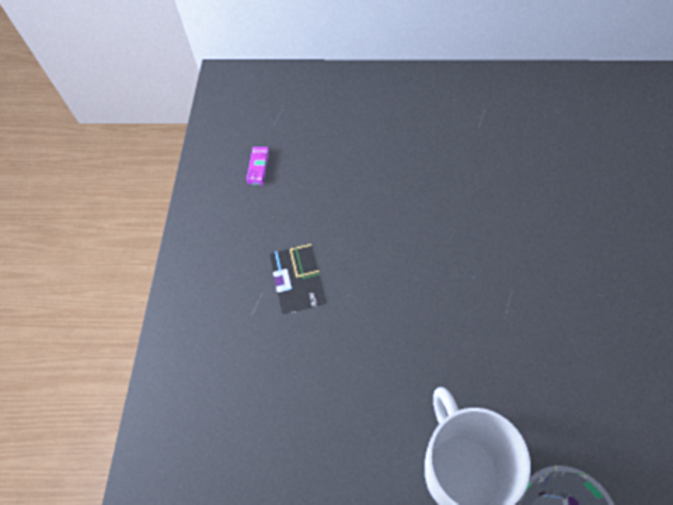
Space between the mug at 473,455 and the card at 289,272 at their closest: 17 centimeters
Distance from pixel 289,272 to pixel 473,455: 29 centimeters
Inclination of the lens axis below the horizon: 60°
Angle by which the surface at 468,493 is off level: 0°
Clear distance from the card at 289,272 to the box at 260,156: 11 centimeters
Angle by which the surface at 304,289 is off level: 0°
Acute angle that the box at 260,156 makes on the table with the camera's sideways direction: 86°
